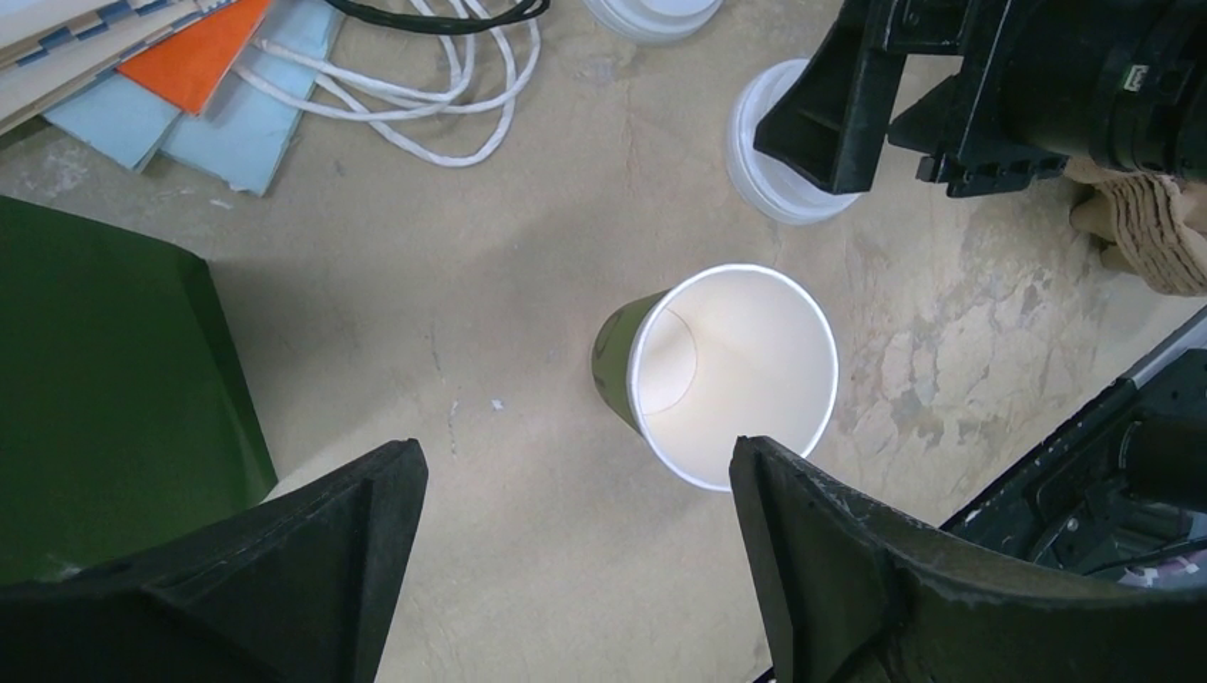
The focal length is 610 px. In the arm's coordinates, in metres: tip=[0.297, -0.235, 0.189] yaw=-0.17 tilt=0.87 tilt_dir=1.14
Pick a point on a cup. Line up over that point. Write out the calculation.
Cup: at (715, 355)
Spot straight below the gripper: (496, 393)
Error right in the picture: about 0.115 m
Error up in the picture: about 0.021 m
Picture right, in the arm's axes = (cos(yaw), sin(yaw)) = (cos(-0.17), sin(-0.17)) = (0.986, -0.169)
Picture up, in the arm's axes = (-sin(yaw), cos(yaw)) = (0.169, 0.986)
Move = error right * picture right + error up * picture up = 0.115 * (0.986, -0.169) + 0.021 * (0.169, 0.986) = (0.117, 0.001) m
Target = tip + move = (0.297, -0.235) + (0.117, 0.001) = (0.414, -0.234) m
Length of the move = sqrt(0.117^2 + 0.001^2) = 0.117 m
Lined up before the move (within 0.02 m)? 0.117 >= 0.02, so no
